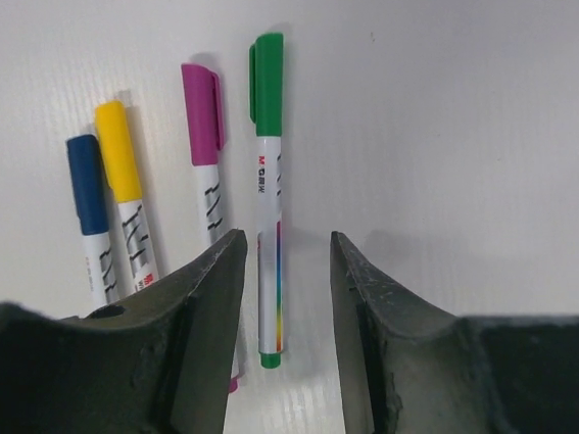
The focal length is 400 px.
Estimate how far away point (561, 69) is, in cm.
16.7
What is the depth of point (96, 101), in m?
0.171
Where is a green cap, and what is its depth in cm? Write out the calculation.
Pixel: (266, 55)
Opposite edges: (264, 135), (266, 33)
Size in the image = √((266 - 264)² + (135 - 33)²) = 102 px
Physical size ≈ 4.0 cm
Distance from the camera = focal length × physical size / size in the image = 400 × 4.0 / 102 = 15.7 cm
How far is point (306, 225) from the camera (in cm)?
17.3
